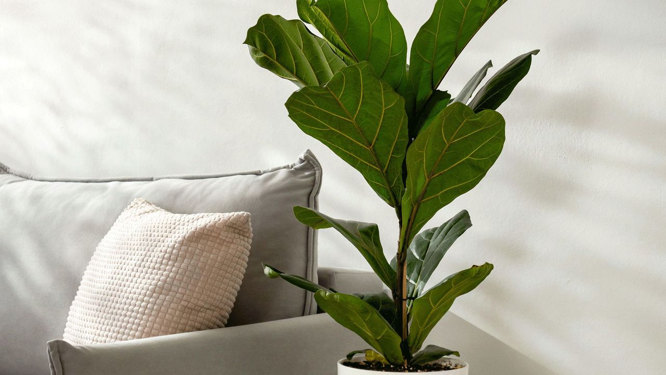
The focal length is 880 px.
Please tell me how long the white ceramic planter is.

About 0.22 meters.

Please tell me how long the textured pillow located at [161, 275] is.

About 0.42 meters.

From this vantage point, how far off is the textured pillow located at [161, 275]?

Its depth is about 1.78 meters.

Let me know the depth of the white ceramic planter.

The white ceramic planter sits about 1.48 meters away.

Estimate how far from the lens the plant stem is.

Estimated at 1.57 meters.

